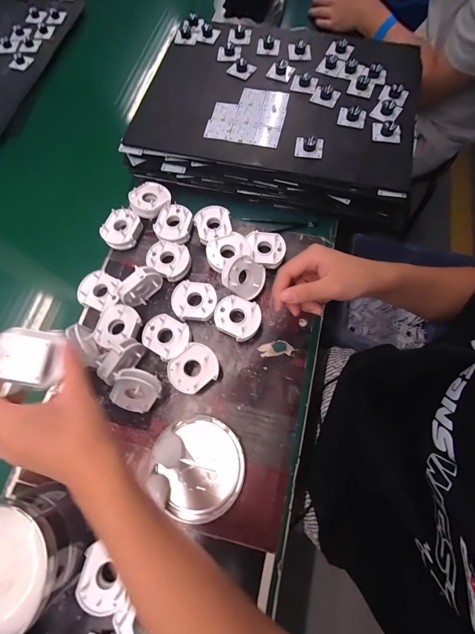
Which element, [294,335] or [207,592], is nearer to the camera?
[207,592]

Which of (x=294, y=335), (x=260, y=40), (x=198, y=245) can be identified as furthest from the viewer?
(x=260, y=40)

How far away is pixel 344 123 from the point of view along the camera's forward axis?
1.617 feet

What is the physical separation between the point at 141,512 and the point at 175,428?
16.2cm

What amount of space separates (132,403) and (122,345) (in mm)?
87

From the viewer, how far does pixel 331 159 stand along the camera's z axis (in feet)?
1.542

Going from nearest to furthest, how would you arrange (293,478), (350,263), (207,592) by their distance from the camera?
(207,592)
(350,263)
(293,478)

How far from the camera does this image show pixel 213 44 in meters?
0.574

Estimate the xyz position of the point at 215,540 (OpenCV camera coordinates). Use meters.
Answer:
(-0.028, 0.291, 0.374)

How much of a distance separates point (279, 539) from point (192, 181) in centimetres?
57.3

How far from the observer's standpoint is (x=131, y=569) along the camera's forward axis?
231 millimetres

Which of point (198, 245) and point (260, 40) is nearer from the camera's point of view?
point (198, 245)

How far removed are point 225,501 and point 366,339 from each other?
70.6 centimetres

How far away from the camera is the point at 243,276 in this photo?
485mm

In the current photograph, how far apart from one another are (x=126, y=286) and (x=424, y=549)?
18.10 inches

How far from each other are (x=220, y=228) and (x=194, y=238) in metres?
0.056

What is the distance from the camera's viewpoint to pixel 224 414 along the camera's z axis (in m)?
0.425

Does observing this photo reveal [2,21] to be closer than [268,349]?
No

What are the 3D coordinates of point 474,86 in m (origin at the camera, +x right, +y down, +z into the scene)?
(0.537, -0.522, 0.649)

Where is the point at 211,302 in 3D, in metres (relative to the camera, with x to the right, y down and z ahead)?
(-0.041, -0.022, 0.452)

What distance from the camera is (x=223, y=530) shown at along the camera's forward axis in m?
0.378

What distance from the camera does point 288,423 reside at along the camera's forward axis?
0.419 meters

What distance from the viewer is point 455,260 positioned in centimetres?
96.5
